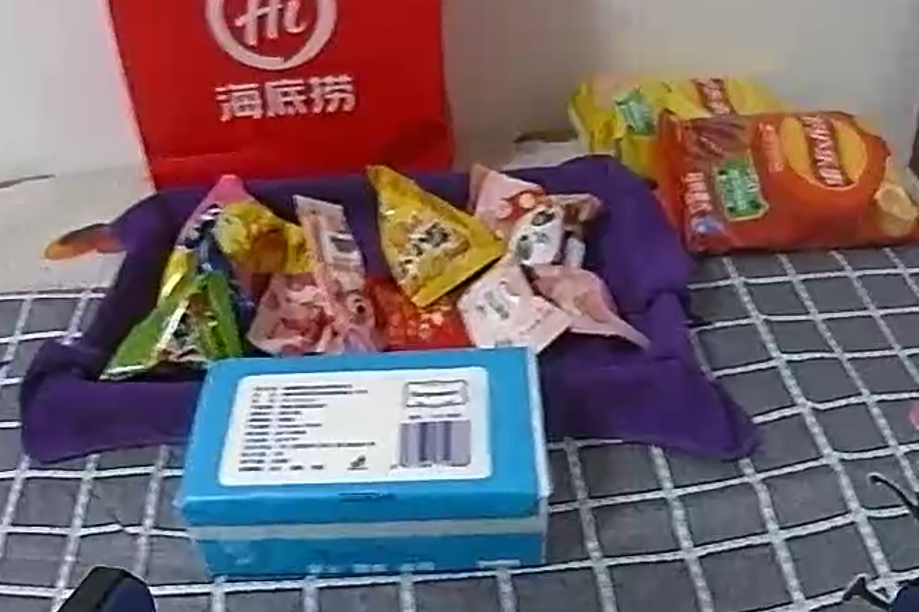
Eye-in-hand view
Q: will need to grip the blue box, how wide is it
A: ~9.9cm
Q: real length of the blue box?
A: ~15.5cm
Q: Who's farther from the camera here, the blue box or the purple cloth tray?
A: the purple cloth tray
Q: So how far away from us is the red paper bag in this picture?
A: ~51.3cm
